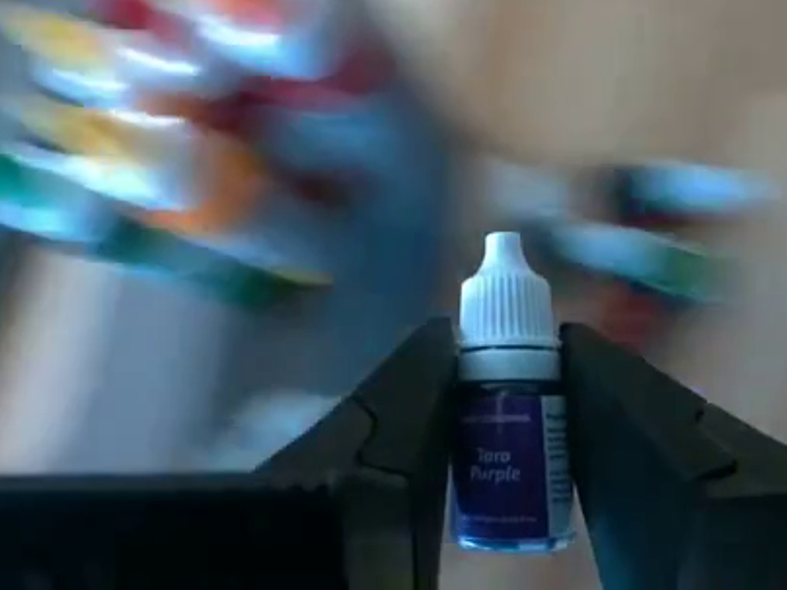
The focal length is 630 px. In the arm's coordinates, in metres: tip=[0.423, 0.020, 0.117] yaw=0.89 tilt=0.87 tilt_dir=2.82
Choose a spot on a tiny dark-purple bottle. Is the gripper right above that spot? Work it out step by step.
Tiny dark-purple bottle: pixel (511, 415)
Spot straight below the gripper: (520, 354)
Gap right in the image ≈ 0.004 m
Gap up in the image ≈ -0.014 m
Image right, in the arm's axes = (cos(yaw), sin(yaw)) = (cos(0.89), sin(0.89)) = (0.629, 0.777)
Image up, in the arm's axes = (-sin(yaw), cos(yaw)) = (-0.777, 0.629)
Move = gap right · image right + gap up · image up = 0.004 · (0.629, 0.777) + (-0.014) · (-0.777, 0.629) = (0.013, -0.006) m
Target = tip + move = (0.423, 0.020) + (0.013, -0.006) = (0.436, 0.014) m
Length of the move = √(0.013² + (-0.006)²) = 0.014 m
Lined up (within 0.02 m)? 0.014 < 0.02, so yes
